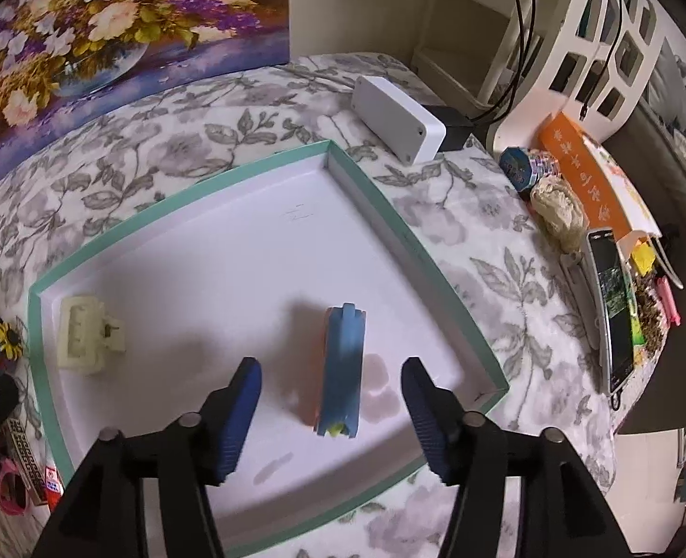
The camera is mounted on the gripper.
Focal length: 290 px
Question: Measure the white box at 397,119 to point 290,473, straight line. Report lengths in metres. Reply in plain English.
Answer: The 3D distance between the white box at 397,119 and point 290,473 comes to 0.295 m.

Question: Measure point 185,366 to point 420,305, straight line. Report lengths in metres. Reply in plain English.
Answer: The 3D distance between point 185,366 and point 420,305 comes to 0.164 m.

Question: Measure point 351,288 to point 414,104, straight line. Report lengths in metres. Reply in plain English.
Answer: The 3D distance between point 351,288 and point 414,104 comes to 0.189 m.

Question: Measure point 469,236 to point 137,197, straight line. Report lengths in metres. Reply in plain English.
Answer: The 3D distance between point 469,236 and point 137,197 comes to 0.300 m.

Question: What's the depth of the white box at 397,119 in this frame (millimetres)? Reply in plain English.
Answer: The distance from the camera to the white box at 397,119 is 243 mm.

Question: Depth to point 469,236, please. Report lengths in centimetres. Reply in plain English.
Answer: The camera is separated from point 469,236 by 23.6 cm.

